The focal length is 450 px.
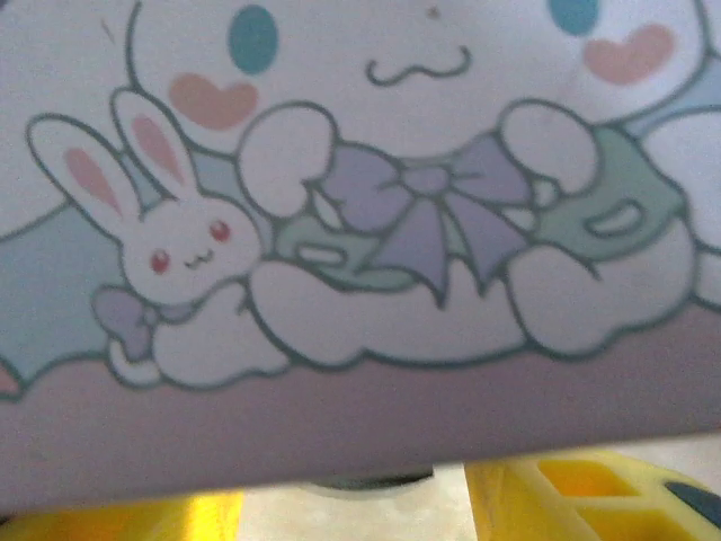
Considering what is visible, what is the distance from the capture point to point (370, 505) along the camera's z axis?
110 mm

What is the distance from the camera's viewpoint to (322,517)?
0.11m

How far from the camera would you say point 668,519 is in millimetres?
54

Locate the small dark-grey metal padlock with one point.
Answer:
(372,484)

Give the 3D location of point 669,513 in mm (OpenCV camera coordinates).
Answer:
(39, 30, 55)

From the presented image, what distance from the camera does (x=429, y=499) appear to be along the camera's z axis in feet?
0.36

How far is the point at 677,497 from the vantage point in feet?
0.19

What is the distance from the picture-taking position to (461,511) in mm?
109

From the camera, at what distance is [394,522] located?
0.11 m

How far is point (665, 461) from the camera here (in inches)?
4.30
